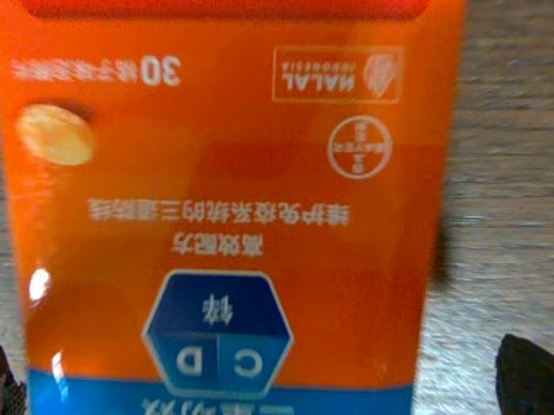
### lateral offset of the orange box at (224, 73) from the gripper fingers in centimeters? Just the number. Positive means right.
-0.1

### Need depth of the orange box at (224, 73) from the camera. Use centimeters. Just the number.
6.6

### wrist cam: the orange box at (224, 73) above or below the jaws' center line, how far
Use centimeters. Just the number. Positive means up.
5.9

